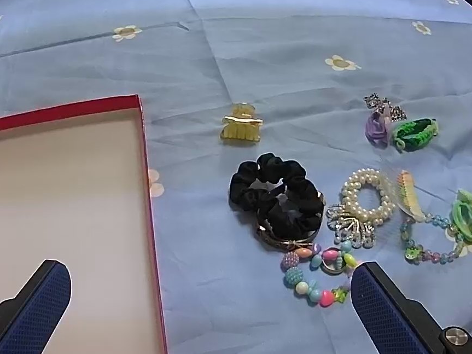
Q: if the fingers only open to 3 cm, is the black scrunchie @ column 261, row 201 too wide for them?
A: yes
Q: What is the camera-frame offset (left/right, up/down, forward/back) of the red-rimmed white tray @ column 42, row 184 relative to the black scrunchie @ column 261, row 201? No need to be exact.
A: left: 21 cm, then up: 1 cm, then forward: 3 cm
